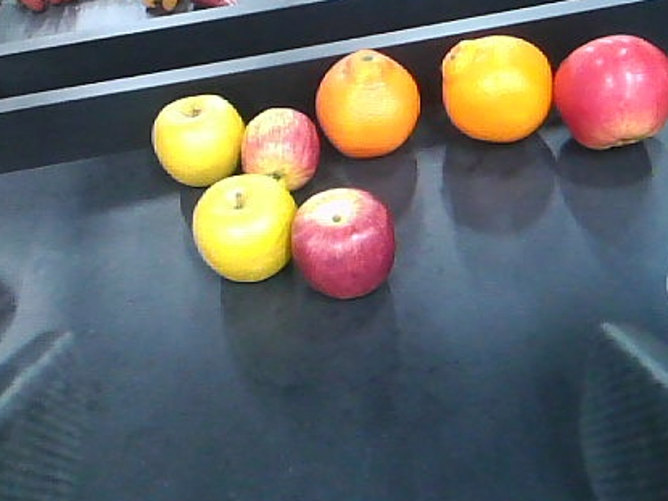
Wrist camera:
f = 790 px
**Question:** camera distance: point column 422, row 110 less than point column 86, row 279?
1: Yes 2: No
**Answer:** 2

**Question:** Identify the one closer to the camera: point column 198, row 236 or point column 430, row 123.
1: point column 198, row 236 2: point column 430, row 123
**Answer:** 1

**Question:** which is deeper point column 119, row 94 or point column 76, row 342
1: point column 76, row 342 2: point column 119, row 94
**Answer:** 2

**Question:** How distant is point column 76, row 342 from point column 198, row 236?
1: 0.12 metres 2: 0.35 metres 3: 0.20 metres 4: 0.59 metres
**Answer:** 1

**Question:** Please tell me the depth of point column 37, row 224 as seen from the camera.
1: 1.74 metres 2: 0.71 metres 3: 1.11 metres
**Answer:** 2

